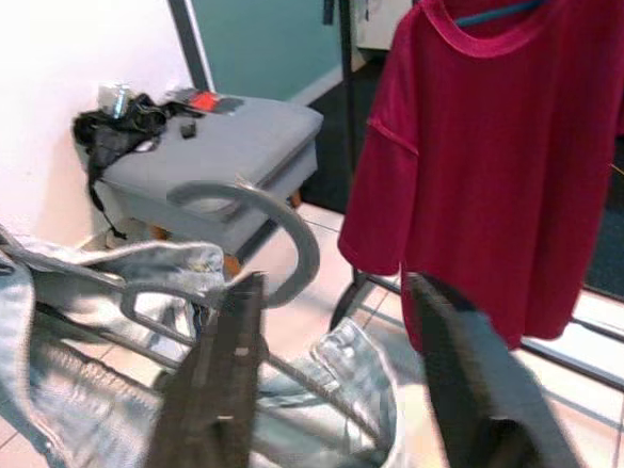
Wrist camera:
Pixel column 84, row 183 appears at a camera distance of 117.8 cm.
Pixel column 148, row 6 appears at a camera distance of 116.3 cm.
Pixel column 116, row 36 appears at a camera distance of 111.8 cm.
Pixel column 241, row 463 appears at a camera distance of 7.1 cm.
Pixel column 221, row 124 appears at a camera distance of 114.8 cm.
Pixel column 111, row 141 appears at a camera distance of 106.3 cm.
